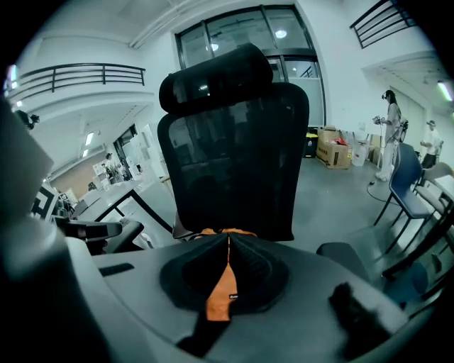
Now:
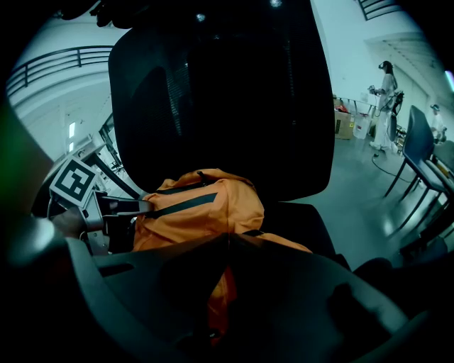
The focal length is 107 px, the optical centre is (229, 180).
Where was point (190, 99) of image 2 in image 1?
[231, 202]
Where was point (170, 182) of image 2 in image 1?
[213, 231]
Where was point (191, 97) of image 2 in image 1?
[231, 202]
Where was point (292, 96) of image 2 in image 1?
[275, 210]
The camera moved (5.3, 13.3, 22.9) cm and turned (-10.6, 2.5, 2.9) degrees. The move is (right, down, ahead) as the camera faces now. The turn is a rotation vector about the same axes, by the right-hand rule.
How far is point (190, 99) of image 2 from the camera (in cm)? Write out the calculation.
Match in image 1: (231, 202)
Lens distortion: too large to triangulate
Depth: about 13.6 cm
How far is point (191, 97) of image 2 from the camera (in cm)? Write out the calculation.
Match in image 1: (231, 202)
Lens distortion: too large to triangulate
Depth: about 13.4 cm
